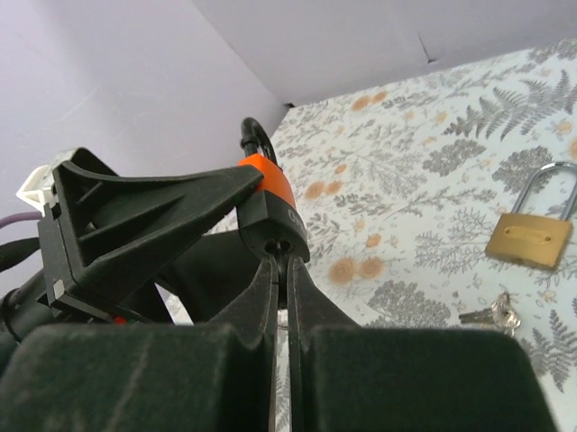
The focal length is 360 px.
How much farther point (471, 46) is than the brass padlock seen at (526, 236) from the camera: 0.215 meters.
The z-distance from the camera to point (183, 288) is 0.201 meters.
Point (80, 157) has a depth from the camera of 0.233 meters.
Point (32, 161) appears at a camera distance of 0.586 meters.
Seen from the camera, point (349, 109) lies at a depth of 0.670 meters.
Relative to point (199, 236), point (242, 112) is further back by 0.683 meters.
